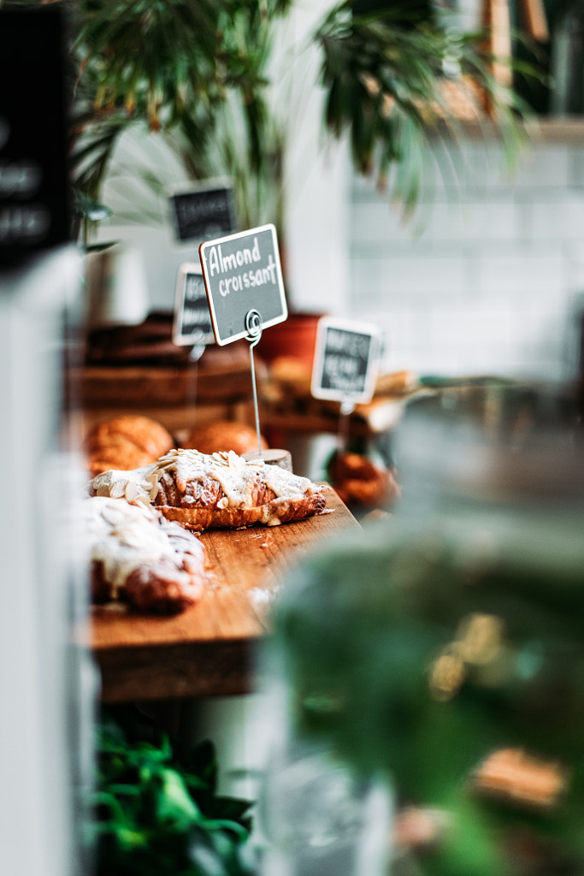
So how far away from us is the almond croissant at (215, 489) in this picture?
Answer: Around 817mm
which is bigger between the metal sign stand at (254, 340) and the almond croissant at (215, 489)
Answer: The almond croissant
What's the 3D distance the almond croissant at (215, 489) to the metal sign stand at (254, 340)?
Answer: Around 111mm
